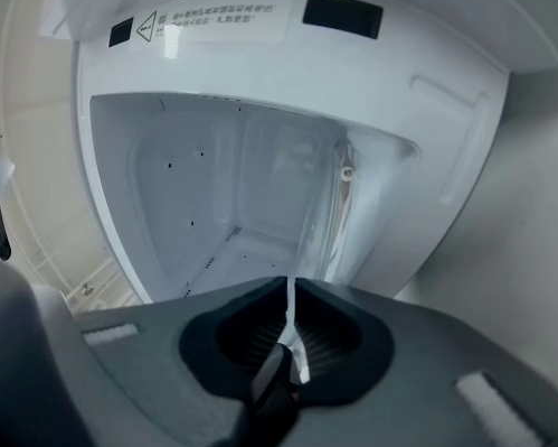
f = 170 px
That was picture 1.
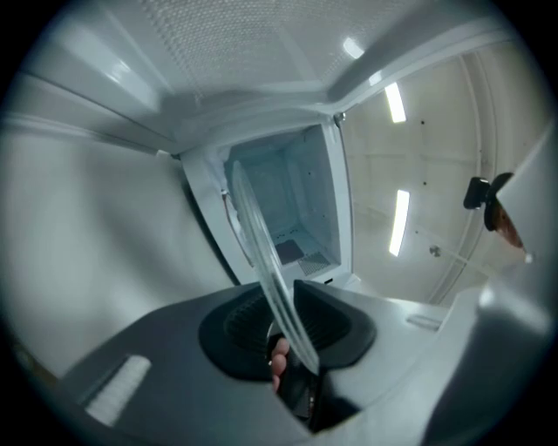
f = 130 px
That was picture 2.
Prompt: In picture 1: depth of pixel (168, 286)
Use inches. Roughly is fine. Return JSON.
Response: {"estimate_in": 8}

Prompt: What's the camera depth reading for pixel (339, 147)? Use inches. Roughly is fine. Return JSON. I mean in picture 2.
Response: {"estimate_in": 7}

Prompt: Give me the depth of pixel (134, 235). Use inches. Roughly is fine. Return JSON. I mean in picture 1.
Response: {"estimate_in": 5}

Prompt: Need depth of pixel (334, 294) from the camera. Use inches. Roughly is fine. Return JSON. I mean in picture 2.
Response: {"estimate_in": 3}

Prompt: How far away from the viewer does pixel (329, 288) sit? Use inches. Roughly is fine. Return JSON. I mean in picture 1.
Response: {"estimate_in": 4}

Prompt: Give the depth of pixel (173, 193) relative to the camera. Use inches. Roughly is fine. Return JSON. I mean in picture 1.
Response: {"estimate_in": 8}

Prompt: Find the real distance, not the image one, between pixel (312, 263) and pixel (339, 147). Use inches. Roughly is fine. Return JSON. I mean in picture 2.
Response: {"estimate_in": 10}

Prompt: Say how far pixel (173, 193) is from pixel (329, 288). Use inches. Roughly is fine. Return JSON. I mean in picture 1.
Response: {"estimate_in": 8}

